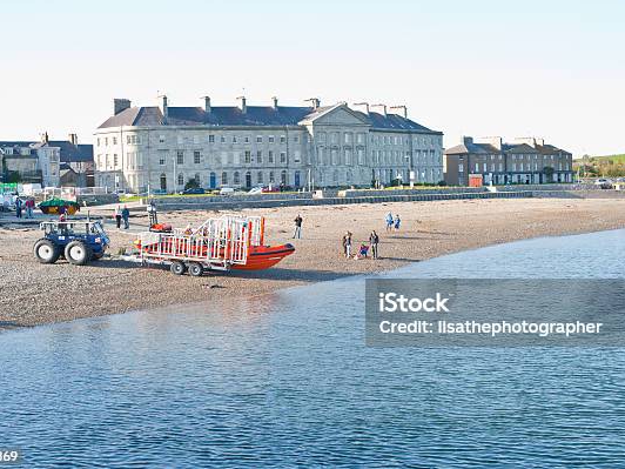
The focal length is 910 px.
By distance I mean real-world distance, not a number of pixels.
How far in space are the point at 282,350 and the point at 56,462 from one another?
10904 mm

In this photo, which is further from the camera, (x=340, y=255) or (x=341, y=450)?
(x=340, y=255)

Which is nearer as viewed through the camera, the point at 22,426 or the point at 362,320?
the point at 22,426

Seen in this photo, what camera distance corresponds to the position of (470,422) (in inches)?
908

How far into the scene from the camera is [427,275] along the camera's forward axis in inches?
1813

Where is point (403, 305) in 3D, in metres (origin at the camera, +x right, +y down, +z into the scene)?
(3.89, 3.01, 38.81)

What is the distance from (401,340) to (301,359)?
4.85m

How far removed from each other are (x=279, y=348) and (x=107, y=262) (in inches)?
687

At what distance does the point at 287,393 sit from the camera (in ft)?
82.8

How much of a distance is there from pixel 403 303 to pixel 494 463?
18.9 m

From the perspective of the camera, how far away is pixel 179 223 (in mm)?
69934

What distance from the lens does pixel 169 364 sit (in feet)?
92.7

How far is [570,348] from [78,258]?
2388cm

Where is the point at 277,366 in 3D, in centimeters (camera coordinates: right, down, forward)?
(-107, 407, 2799)

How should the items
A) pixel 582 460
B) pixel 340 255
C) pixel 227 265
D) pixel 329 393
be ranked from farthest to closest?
pixel 340 255 → pixel 227 265 → pixel 329 393 → pixel 582 460

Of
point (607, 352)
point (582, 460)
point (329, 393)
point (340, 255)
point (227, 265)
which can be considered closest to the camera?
point (582, 460)

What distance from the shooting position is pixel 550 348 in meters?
30.7

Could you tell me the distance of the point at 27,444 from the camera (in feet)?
69.5

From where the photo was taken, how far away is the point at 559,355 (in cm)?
2975

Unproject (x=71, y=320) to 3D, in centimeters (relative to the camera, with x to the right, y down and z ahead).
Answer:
(-902, 320, 3373)

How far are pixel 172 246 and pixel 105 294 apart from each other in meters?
5.59

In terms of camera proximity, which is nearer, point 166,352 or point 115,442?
point 115,442

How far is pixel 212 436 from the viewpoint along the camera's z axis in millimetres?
21914
